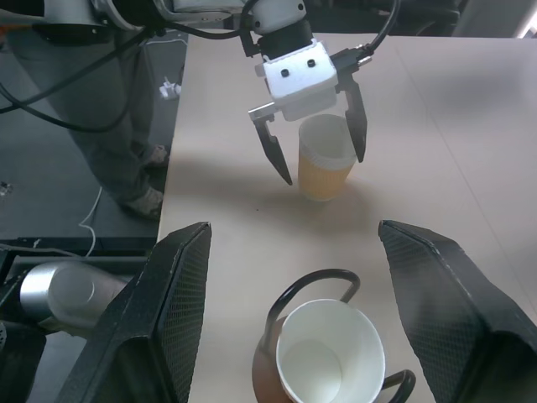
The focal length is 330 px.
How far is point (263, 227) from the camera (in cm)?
37.8
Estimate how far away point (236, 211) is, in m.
0.389
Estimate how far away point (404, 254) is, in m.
0.086
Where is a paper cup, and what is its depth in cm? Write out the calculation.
Pixel: (327, 154)
Endpoints: (327, 114), (327, 200)
Size in the image = 200 - 114 = 86 px
Physical size ≈ 10.0 cm
Distance from the camera = focal length * physical size / size in the image = 330 * 10.0 / 86 = 38.4 cm
